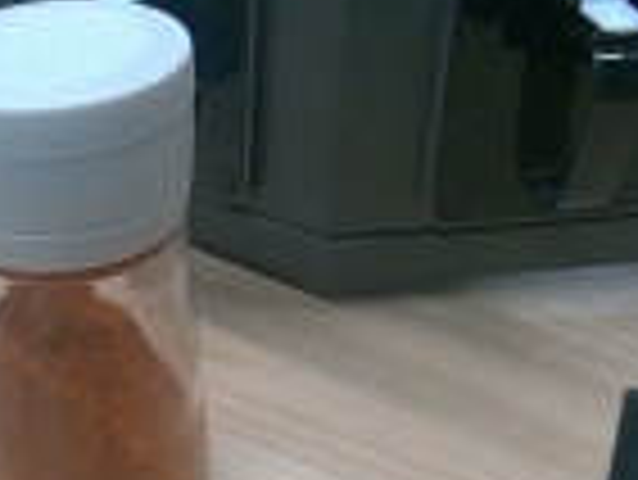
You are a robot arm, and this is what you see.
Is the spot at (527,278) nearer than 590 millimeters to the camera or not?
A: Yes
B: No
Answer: A
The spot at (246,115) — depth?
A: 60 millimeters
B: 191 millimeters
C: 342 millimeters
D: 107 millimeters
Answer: C
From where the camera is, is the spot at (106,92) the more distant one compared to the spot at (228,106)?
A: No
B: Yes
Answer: A
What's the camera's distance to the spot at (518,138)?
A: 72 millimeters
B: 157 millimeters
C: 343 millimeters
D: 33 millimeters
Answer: C
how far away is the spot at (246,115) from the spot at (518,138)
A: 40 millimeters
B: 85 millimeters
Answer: B
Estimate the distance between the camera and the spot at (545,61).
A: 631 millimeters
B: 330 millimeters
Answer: B
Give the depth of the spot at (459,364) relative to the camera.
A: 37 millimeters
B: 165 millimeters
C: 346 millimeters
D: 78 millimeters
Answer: C
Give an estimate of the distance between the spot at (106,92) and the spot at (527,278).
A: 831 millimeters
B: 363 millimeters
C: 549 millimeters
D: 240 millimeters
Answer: D
